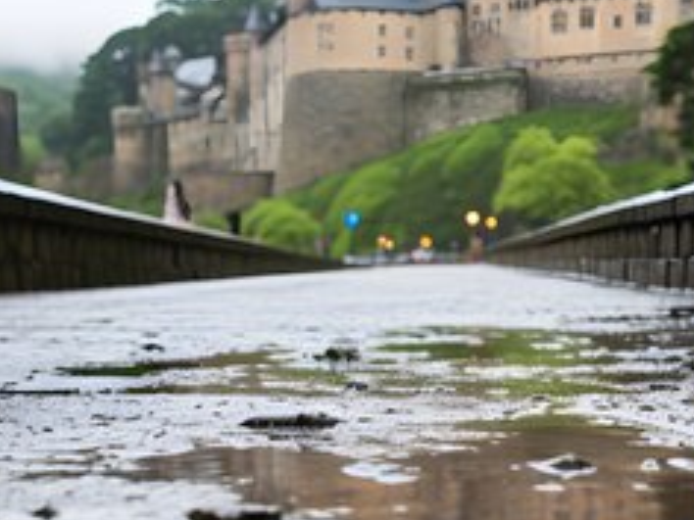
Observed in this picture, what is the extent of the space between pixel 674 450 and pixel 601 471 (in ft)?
0.81

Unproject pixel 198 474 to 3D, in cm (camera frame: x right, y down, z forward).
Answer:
(-20, 30, 186)

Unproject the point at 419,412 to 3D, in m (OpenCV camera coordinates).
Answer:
(0.15, 0.31, 2.64)

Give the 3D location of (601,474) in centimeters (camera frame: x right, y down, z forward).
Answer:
(35, 30, 177)

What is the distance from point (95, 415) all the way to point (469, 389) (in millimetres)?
918

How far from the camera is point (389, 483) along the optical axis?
1.75m

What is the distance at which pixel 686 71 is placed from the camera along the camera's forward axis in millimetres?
27895

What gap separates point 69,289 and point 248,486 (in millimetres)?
13305

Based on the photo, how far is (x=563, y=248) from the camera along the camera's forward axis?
2542 cm

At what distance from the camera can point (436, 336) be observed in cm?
558

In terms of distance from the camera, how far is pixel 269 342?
208 inches

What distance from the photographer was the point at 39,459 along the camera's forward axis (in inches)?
80.2

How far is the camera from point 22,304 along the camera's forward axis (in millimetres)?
9888

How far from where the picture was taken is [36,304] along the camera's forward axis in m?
9.99

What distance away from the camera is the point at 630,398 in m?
2.87
